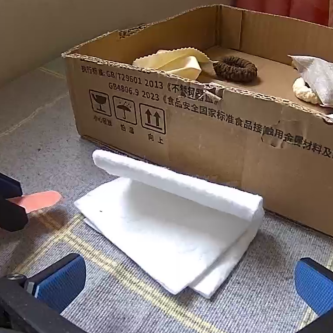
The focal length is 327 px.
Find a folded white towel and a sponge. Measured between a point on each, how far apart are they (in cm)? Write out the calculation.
Folded white towel: pixel (176, 228), depth ≈ 19.2 cm
Sponge: pixel (41, 198), depth ≈ 19.8 cm
Difference in the image plane ≈ 9.1 cm
Depth difference = 19.8 - 19.2 = 0.6 cm
Distance = √(difference in the image plane² + depth difference²) = √(9.1² + 0.6²) = 9.1 cm
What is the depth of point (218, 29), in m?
0.39
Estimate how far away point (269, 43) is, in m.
0.37
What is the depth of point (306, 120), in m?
0.15
